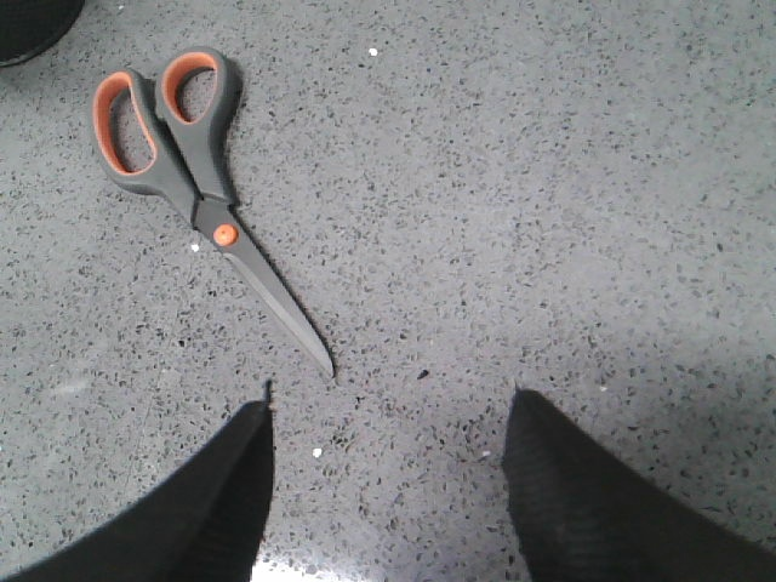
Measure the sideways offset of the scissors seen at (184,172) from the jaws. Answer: 9.5 cm to the left
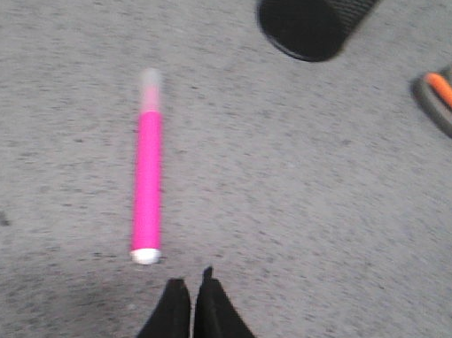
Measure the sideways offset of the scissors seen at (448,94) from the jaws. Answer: 21.5 cm to the right
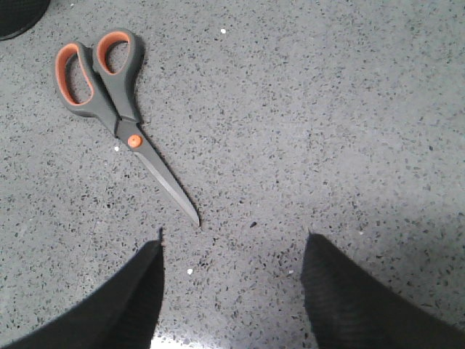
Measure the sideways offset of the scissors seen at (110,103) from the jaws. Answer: 9.5 cm to the left
